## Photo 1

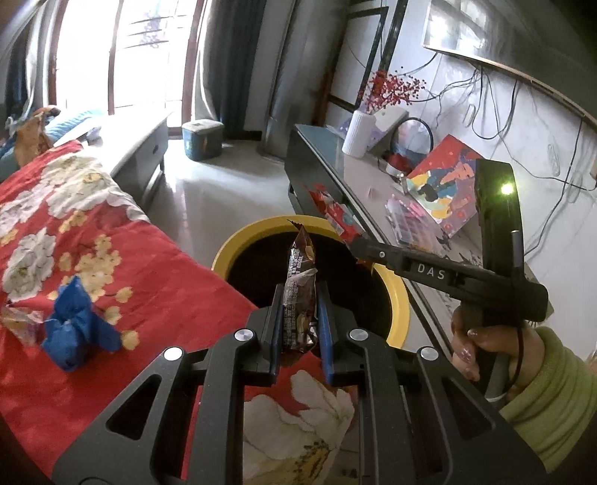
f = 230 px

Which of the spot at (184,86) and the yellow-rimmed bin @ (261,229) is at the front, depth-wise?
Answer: yellow-rimmed bin @ (261,229)
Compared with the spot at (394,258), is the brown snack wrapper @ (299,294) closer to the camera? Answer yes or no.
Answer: Yes.
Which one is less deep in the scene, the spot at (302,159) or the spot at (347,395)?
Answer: spot at (347,395)
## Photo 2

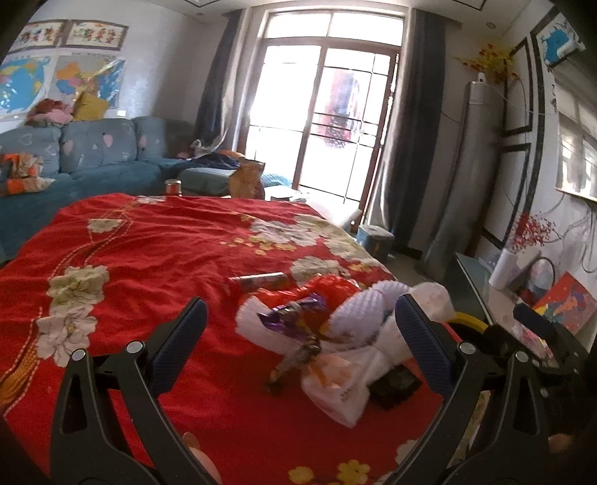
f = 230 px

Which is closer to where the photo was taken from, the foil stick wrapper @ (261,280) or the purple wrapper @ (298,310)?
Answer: purple wrapper
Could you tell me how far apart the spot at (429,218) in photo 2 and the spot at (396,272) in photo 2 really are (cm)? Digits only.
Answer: 65.3
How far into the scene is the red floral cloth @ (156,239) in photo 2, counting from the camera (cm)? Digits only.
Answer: 38.6
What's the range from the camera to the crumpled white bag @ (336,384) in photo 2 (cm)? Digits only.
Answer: 16.0
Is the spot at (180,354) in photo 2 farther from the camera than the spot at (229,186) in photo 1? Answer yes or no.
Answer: No.
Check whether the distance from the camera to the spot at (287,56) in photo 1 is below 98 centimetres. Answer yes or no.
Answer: No.
